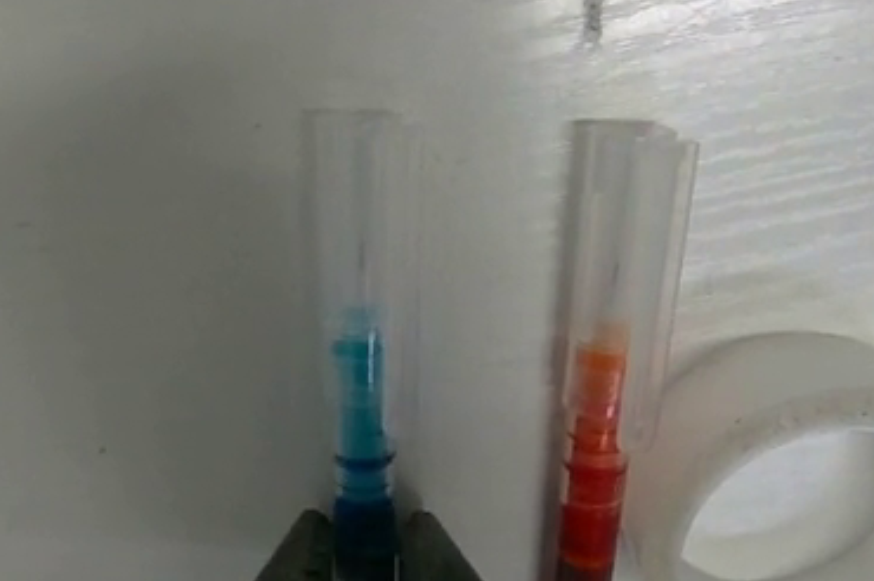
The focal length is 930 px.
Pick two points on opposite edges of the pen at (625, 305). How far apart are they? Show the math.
Real span ≈ 6.8 cm
Endpoints: (613, 569), (635, 123)
Apparent span = √((635 - 613)² + (569 - 123)²) = 447 px
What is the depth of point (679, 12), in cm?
11.6
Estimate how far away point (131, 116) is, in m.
0.124
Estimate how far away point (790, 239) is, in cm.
12.8
